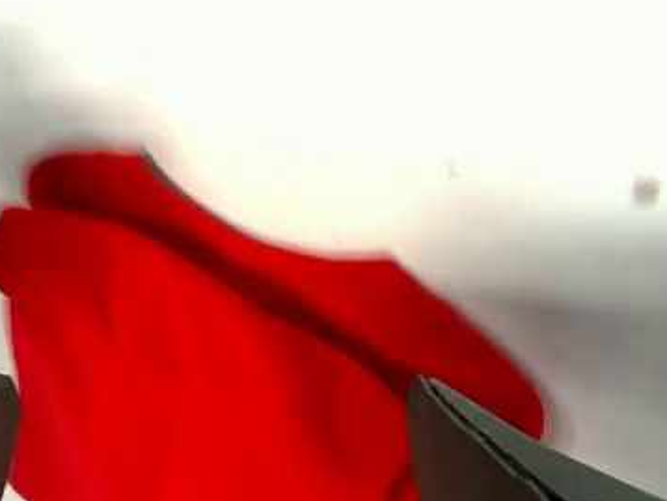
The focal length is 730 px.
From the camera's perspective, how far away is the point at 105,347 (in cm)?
33.2

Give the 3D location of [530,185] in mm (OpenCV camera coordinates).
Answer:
(57, -19, 225)

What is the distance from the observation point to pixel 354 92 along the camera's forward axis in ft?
0.832

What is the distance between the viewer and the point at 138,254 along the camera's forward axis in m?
0.308

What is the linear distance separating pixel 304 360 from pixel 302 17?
0.398ft

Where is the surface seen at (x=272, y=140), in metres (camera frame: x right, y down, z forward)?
(-0.024, -0.041, 0.280)

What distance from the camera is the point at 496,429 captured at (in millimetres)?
113

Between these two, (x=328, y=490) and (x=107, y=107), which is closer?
(x=328, y=490)

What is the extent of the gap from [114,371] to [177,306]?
0.061 m

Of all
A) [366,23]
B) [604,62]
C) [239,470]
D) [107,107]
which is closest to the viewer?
[604,62]

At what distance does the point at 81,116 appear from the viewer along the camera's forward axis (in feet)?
1.150

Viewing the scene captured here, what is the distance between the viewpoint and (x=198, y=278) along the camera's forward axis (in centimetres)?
29.0

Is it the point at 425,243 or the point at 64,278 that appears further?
the point at 64,278

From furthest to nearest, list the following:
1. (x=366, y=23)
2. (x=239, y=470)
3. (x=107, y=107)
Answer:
(x=107, y=107), (x=239, y=470), (x=366, y=23)

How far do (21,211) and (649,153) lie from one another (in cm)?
27.3

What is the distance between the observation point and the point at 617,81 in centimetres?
20.5

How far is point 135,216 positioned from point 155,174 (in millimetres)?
22

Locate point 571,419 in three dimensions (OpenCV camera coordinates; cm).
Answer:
(7.3, 5.3, 23.2)

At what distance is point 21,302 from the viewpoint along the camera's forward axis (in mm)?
353

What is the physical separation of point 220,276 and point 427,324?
93 millimetres

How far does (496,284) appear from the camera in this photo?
0.238 m

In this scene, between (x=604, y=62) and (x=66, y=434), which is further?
(x=66, y=434)

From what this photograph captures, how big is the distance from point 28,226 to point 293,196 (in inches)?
5.76
